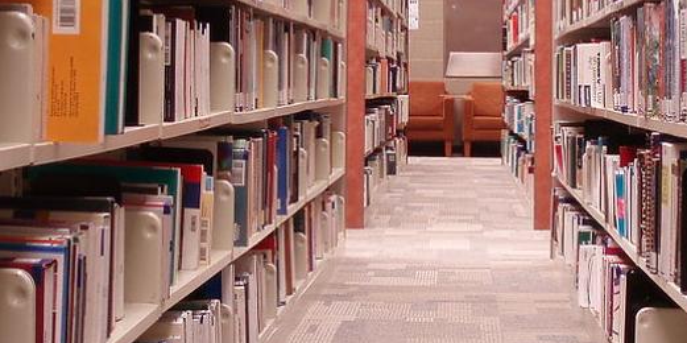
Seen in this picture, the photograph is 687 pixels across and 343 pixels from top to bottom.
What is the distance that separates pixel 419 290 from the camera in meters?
4.31

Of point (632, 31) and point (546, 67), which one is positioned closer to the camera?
point (632, 31)

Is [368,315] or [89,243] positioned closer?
[89,243]

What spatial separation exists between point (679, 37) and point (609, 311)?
1163mm

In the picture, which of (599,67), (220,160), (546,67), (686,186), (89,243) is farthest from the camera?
(546,67)

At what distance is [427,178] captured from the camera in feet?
29.2

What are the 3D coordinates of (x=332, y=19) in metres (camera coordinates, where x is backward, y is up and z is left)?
(-4.57, 0.65, 0.04)

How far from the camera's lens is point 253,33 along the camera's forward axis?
9.73 ft

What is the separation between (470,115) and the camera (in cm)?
1096

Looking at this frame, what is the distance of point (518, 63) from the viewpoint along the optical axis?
24.7 feet

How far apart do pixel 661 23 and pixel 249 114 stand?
1102 millimetres

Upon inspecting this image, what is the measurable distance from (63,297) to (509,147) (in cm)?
732

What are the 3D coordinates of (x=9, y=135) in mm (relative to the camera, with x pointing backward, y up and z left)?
(-1533, 52, 459)

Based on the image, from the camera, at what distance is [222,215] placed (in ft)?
8.90

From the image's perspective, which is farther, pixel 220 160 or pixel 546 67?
pixel 546 67

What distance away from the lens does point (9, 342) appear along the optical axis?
1.55 m

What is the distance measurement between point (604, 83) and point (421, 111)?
25.6ft

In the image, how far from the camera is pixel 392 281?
4.49 m

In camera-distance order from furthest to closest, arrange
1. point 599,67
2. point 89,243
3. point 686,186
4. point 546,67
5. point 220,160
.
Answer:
point 546,67
point 599,67
point 220,160
point 686,186
point 89,243

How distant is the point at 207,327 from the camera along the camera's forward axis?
2.48 metres

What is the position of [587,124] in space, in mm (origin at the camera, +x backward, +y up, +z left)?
(-4233, 185, -969)

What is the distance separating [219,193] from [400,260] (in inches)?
94.2

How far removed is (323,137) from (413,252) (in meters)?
1.01
